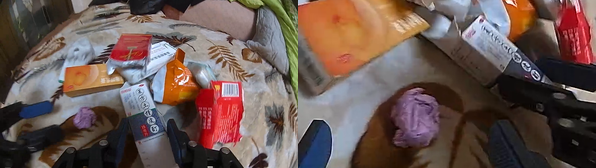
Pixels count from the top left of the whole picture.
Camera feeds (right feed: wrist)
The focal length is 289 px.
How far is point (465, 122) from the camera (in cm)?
18.8
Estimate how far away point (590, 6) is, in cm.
37.3
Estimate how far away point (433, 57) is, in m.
0.22
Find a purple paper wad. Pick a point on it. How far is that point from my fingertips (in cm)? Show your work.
Where the fingertips would meet: pixel (410, 125), depth ≈ 13.1 cm
Purple paper wad: pixel (415, 124), depth ≈ 15.3 cm
Ahead = object depth − fingertip depth = 15.3 − 13.1 = 2.2 cm
Right of the fingertips ≈ 0.3 cm
Down from the fingertips ≈ 0.6 cm
Total distance = √(ahead² + right² + down²) = √(2.2² + 0.3² + 0.6²) = 2.3 cm
